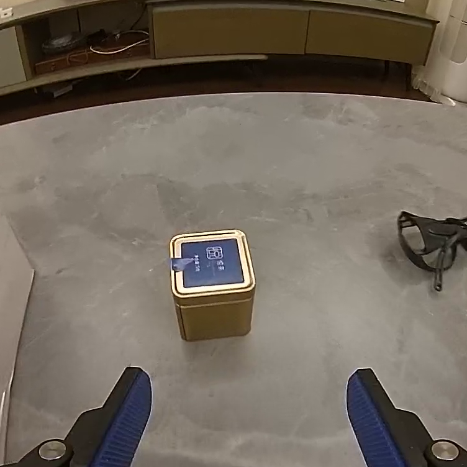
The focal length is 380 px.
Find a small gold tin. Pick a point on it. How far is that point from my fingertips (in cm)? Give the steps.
Where the fingertips would meet: at (247, 373), depth ~ 13.1 cm
Small gold tin: at (212, 264), depth ~ 21.8 cm
Forward = object depth - fingertip depth = 21.8 - 13.1 = 8.7 cm
Right of the fingertips ~ -2.0 cm
Down from the fingertips ~ -4.0 cm
Straight-line distance = sqrt(forward**2 + right**2 + down**2) = sqrt(8.7**2 + (-2.0)**2 + (-4.0)**2) = 9.8 cm
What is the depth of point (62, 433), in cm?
19.6
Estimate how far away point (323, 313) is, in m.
0.260
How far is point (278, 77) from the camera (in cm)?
145.4
